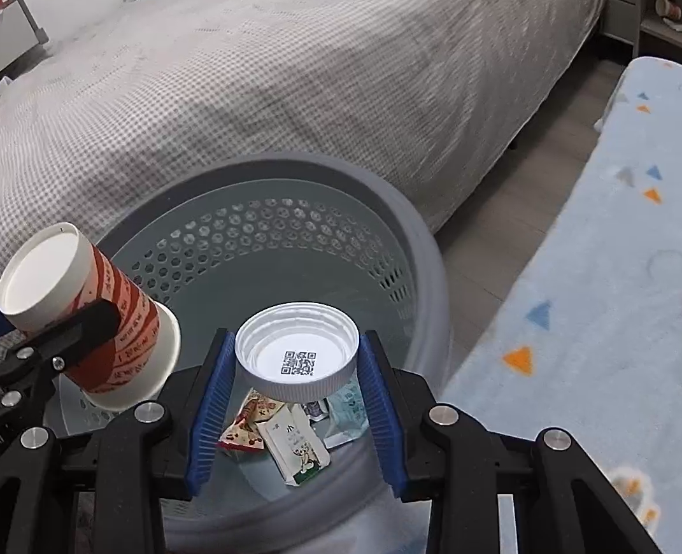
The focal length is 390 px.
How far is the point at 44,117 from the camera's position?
0.353 metres

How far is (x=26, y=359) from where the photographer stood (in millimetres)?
98

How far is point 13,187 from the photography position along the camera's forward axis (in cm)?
26.2

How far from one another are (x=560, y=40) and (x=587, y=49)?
0.650 m

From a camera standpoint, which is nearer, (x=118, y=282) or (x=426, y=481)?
(x=426, y=481)

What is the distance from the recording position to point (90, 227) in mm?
281

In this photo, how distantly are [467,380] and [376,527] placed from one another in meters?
0.080

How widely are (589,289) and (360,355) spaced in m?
0.154

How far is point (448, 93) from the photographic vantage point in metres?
0.495

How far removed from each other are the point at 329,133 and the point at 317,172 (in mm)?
156

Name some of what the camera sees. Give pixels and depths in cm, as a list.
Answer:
- white cap (296, 349): 12.1 cm
- tabletop (614, 260): 19.4 cm

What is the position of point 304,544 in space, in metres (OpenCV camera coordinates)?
(-0.012, 0.120, 0.144)

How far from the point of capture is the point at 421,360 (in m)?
0.157

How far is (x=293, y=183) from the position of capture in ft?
0.908

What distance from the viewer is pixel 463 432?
0.249 feet

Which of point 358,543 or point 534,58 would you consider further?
point 534,58

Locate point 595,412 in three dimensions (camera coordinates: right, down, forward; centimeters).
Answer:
(12.4, 6.7, 15.2)

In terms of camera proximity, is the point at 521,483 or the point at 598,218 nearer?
the point at 521,483
